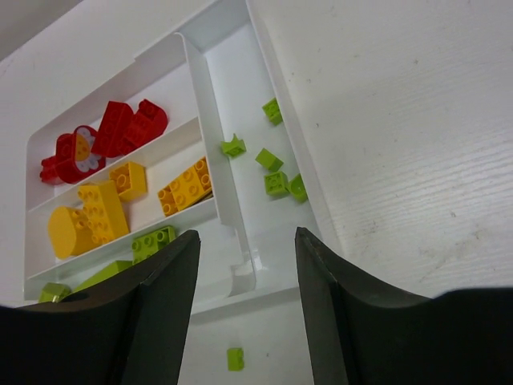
Check whether the yellow brick at [102, 204] measures more than 1.7 cm from side to side.
[a] No
[b] Yes
=> [b]
Depth to the yellow brick at [102, 204], please.
[a] 106.6 cm
[b] 56.8 cm
[c] 200.3 cm
[d] 30.2 cm
=> [d]
how long the yellow brick at [102, 204] is?
[a] 2.8 cm
[b] 1.4 cm
[c] 5.6 cm
[d] 11.2 cm
=> [c]
Need depth of the green brick at [266, 158] from the camera.
[a] 18.1 cm
[b] 12.6 cm
[c] 26.1 cm
=> [c]
